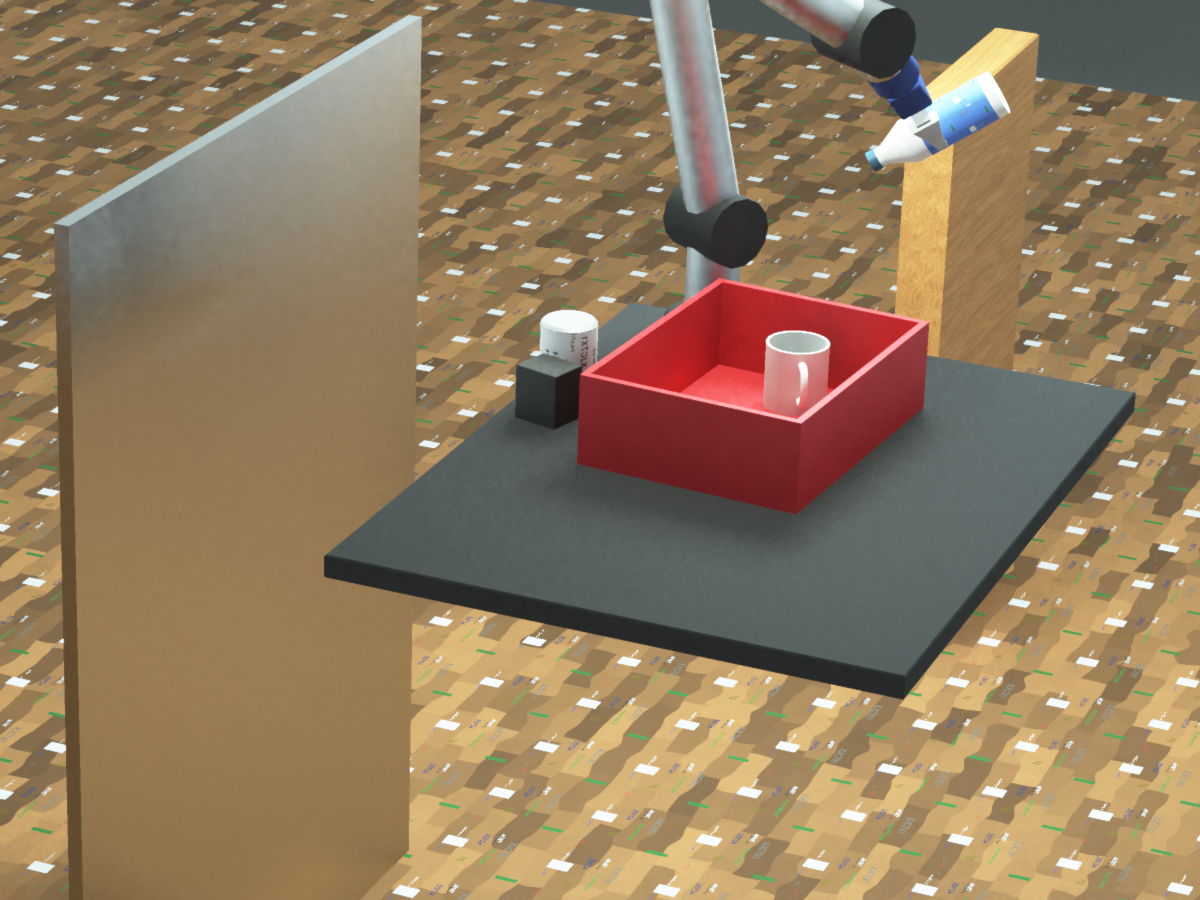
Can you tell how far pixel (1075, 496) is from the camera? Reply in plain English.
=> The estimated depth of pixel (1075, 496) from the camera is 23.7 feet.
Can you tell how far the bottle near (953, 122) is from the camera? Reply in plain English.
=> The estimated depth of the bottle near (953, 122) from the camera is 17.6 feet.
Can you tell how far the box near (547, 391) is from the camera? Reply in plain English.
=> The estimated depth of the box near (547, 391) from the camera is 16.3 feet.
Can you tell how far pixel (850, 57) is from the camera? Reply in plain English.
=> The estimated depth of pixel (850, 57) from the camera is 16.9 feet.
